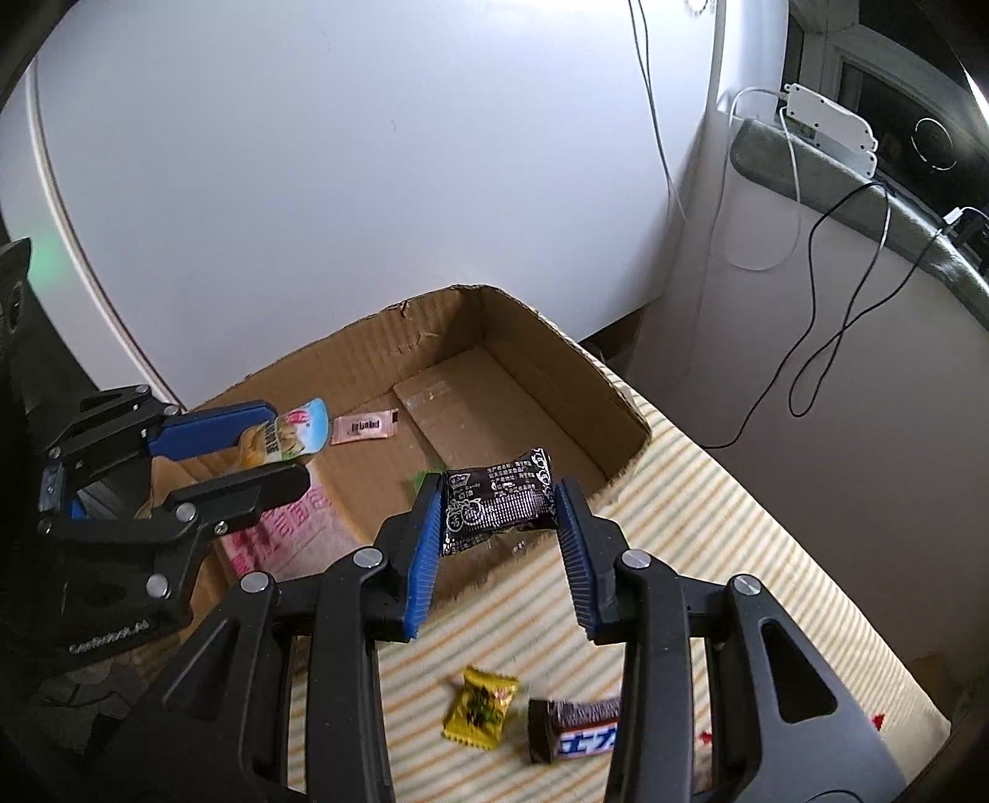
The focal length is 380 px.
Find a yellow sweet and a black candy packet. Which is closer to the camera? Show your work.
Yellow sweet: at (479, 716), depth ≈ 13.5 cm
Black candy packet: at (497, 506), depth ≈ 11.3 cm
Depths: 11.3 < 13.5
Answer: black candy packet
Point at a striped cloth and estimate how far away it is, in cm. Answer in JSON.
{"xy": [710, 525], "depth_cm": 20.2}
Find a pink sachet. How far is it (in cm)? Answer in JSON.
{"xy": [363, 427], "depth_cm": 24.7}
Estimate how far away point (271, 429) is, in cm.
12.3
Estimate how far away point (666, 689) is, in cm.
4.2
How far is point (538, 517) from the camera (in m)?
0.114
